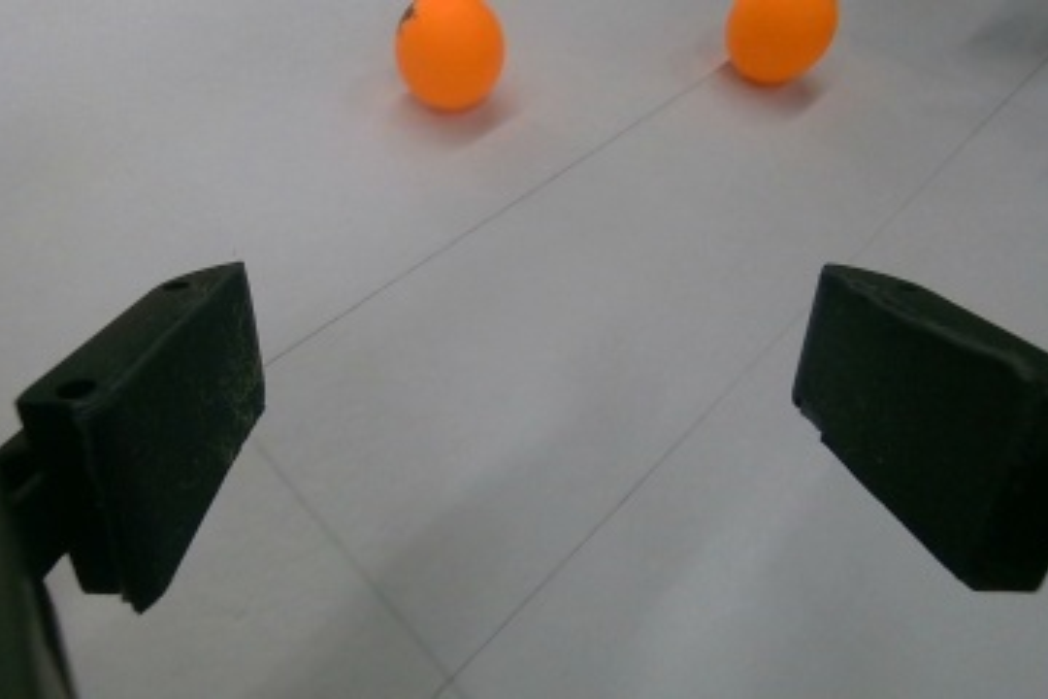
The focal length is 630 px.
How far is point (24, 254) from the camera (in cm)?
19.3
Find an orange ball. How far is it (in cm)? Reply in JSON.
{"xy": [449, 36], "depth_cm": 21.4}
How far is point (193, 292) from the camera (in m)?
0.083
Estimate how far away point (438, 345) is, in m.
0.178
